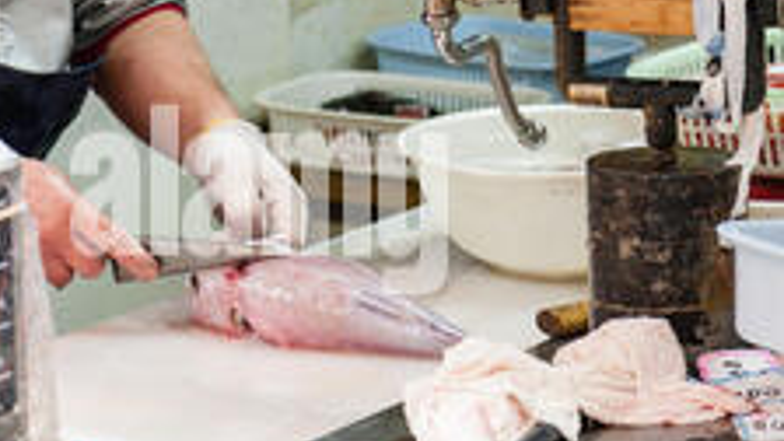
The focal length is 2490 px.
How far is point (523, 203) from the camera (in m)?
3.309
